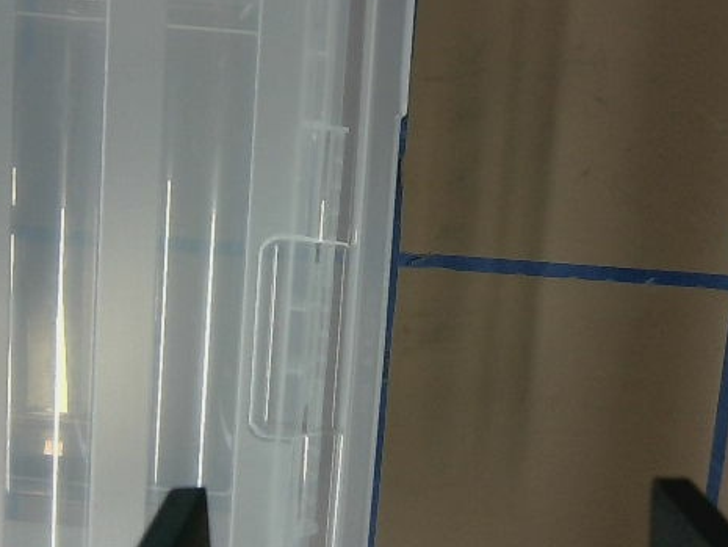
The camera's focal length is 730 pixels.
Looking through the camera, the spot at pixel 194,538 is about 14 centimeters away.
Looking through the camera, the spot at pixel 622,398 is about 50 centimeters away.
Looking through the camera, the spot at pixel 652,50 is about 46 centimeters away.
Looking through the camera, the spot at pixel 454,38 is about 46 centimeters away.
Looking through the camera, the spot at pixel 598,538 is about 52 centimeters away.
Looking through the camera, the spot at pixel 537,373 is about 50 centimeters away.
The scene depth at the spot at pixel 423,394 is 50 centimeters.
